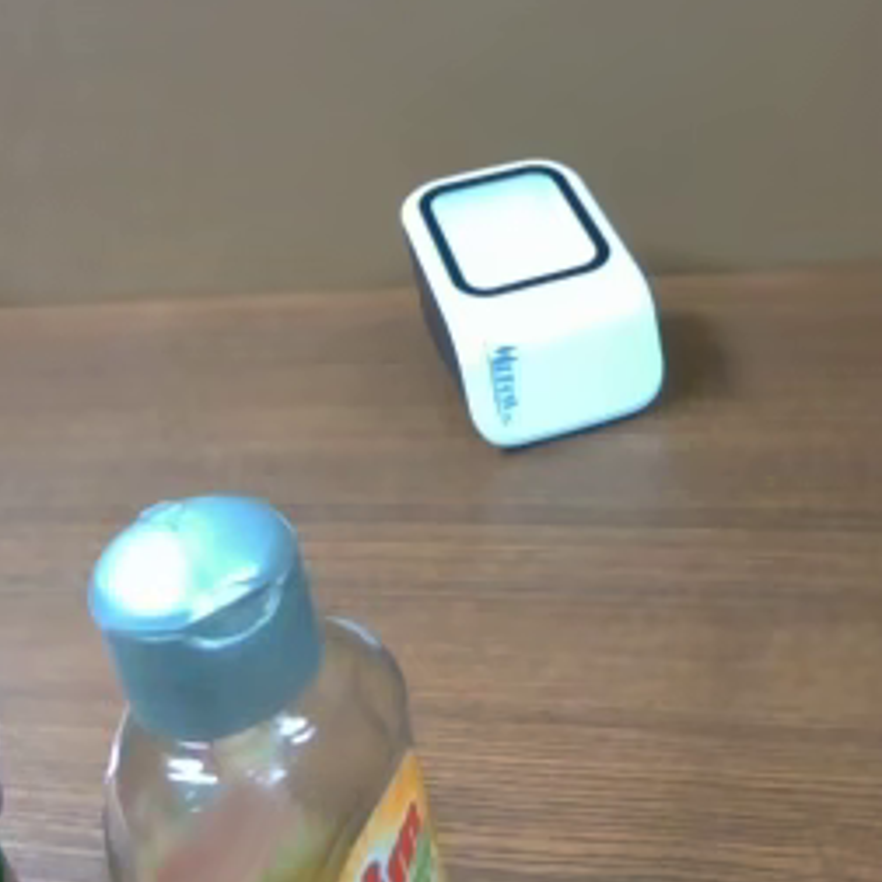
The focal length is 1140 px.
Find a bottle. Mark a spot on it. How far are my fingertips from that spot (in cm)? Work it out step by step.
Where the fingertips would meet: at (535, 736), depth ≈ 9.5 cm
Bottle: at (274, 852), depth ≈ 17.5 cm
Forward = object depth - fingertip depth = 17.5 - 9.5 = 8.0 cm
Right of the fingertips ≈ -4.1 cm
Down from the fingertips ≈ 4.8 cm
Straight-line distance = √(forward² + right² + down²) = √(8.0² + (-4.1)² + 4.8²) = 10.2 cm
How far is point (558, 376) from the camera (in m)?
0.488
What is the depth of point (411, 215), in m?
0.531
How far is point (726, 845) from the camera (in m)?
0.301
